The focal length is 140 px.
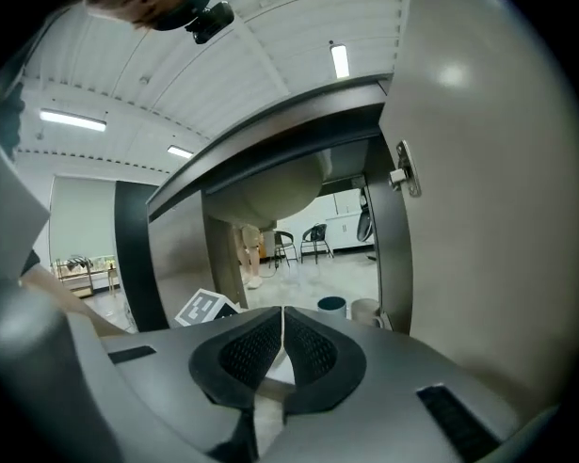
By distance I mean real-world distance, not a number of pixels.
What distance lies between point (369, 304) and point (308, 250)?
3.04 meters

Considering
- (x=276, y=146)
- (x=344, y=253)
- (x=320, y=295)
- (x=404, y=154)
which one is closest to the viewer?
(x=404, y=154)

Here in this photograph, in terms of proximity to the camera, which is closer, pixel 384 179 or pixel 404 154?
pixel 404 154

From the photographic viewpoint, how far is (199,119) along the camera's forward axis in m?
1.92

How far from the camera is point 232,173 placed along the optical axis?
0.825 ft

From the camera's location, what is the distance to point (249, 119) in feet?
0.68

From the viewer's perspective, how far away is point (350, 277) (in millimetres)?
1442

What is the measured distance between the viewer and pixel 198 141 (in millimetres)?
2298

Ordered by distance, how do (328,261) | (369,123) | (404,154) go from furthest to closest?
(328,261) > (369,123) > (404,154)

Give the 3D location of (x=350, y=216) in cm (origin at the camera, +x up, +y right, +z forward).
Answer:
(27.6, 114.2, 254.1)

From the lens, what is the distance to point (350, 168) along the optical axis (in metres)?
0.46

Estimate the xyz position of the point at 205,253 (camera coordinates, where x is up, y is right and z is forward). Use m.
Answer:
(-0.047, -0.182, 0.280)

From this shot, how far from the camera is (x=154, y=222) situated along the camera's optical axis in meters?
0.37

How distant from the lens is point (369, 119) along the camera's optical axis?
0.15 metres

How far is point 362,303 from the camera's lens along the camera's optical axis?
0.34 m

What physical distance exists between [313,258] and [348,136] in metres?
2.84

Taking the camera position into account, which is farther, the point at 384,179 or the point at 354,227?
the point at 354,227

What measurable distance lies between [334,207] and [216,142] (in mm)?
3155

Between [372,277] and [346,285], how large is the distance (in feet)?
1.01

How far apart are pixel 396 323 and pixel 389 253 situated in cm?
17.7

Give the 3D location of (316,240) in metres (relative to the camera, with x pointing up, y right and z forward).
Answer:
(-0.157, 0.480, 2.473)

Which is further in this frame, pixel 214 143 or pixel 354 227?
pixel 354 227

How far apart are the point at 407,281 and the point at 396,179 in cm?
18.0
